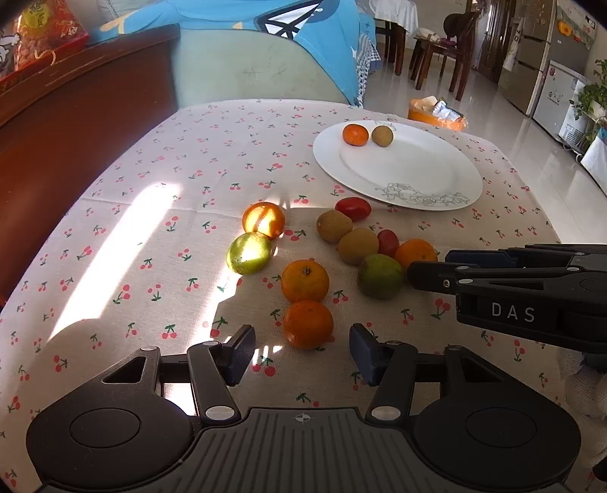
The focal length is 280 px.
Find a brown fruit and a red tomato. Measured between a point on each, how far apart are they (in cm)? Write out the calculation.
Brown fruit: at (361, 242), depth ≈ 20.3 cm
Red tomato: at (355, 208), depth ≈ 23.7 cm
Gap in the image plane ≈ 3.2 cm
Depth gap = 23.7 - 20.3 = 3.4 cm
Total distance = √(gap in the image plane² + depth gap²) = √(3.2² + 3.4²) = 4.7 cm
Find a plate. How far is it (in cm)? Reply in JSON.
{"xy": [420, 171], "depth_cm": 30.2}
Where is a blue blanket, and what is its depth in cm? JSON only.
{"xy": [325, 26], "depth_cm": 31.6}
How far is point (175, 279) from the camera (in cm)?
19.8
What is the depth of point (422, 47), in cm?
164.5
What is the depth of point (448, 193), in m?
0.27
